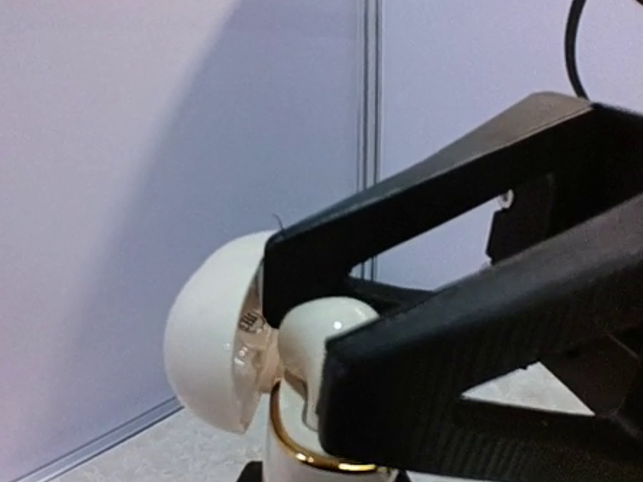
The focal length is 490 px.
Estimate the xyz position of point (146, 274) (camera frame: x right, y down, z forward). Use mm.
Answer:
(-214, 41, 567)

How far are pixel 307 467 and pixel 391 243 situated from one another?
0.130 feet

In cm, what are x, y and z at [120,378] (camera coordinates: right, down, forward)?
(-25.3, 17.4, 56.0)

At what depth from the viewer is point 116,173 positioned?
505 mm

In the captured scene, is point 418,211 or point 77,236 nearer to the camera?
point 418,211

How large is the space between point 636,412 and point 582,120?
0.058 m

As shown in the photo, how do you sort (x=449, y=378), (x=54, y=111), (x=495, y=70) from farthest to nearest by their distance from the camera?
1. (x=495, y=70)
2. (x=54, y=111)
3. (x=449, y=378)

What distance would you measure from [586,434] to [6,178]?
49.8cm

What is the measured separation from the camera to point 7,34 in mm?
370

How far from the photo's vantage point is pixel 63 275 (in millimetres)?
477

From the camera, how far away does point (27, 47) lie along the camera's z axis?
0.390 meters

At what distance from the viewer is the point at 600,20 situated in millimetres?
573

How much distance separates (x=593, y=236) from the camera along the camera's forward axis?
2.18 inches

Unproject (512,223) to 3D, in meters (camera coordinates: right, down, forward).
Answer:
(0.045, -0.004, 0.109)

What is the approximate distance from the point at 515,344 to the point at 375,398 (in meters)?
0.017

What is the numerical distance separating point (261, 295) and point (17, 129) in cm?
44.7

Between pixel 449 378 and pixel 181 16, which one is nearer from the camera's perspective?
pixel 449 378

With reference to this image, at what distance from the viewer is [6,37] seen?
1.213ft

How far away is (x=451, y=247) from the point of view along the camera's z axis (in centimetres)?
83.5

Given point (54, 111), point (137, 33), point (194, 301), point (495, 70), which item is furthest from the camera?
point (495, 70)

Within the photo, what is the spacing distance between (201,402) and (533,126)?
0.079 m

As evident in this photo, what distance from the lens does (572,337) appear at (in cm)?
5.2

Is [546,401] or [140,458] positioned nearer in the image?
[140,458]
